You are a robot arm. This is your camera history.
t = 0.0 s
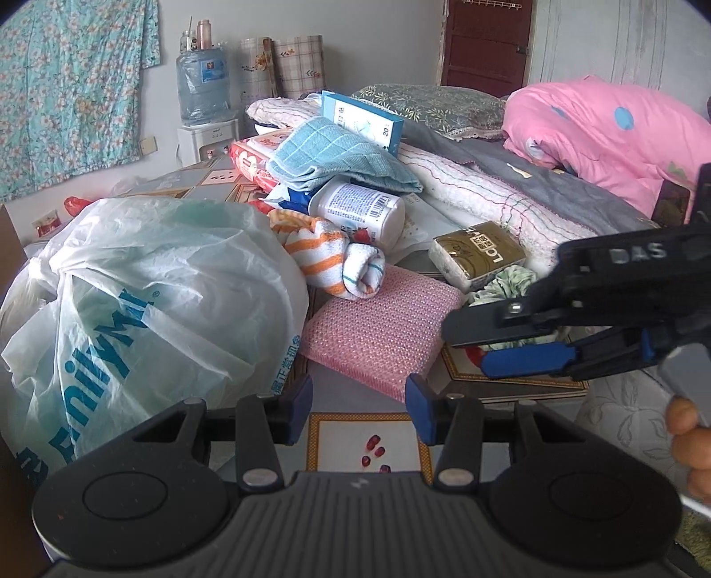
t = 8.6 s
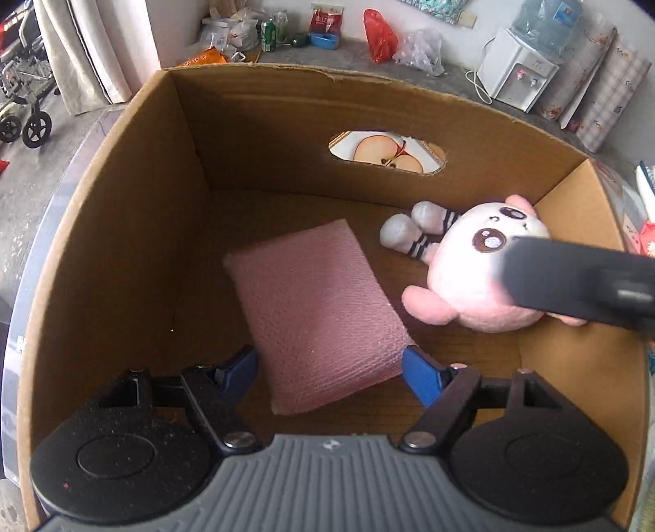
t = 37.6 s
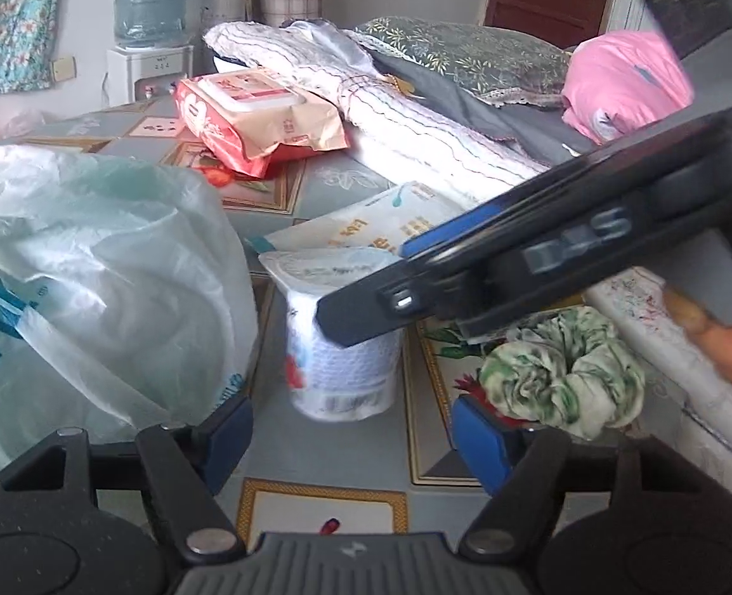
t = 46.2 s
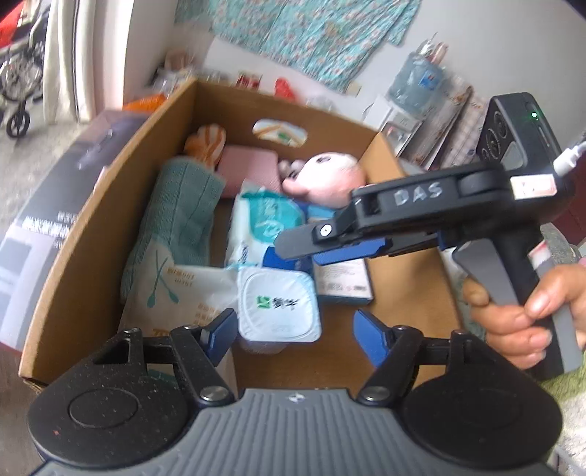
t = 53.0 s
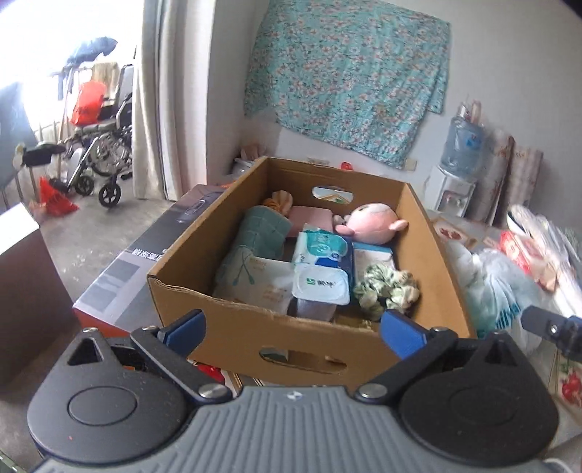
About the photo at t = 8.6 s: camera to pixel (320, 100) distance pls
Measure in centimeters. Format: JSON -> {"value_cm": 15.3}
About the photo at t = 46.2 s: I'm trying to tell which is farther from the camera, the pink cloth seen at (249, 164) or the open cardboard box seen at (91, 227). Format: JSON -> {"value": "pink cloth"}
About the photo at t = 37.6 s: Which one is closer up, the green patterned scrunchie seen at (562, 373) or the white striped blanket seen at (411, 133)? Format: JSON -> {"value": "green patterned scrunchie"}
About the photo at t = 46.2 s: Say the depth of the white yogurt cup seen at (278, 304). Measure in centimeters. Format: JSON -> {"value_cm": 19.1}
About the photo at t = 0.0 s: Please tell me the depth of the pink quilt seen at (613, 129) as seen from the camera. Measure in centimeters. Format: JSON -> {"value_cm": 46.9}
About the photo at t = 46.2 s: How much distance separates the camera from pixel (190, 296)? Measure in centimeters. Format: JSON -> {"value_cm": 18.3}
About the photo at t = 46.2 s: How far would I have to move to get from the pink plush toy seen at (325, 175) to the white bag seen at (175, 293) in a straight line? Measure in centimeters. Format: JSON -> {"value_cm": 22.7}
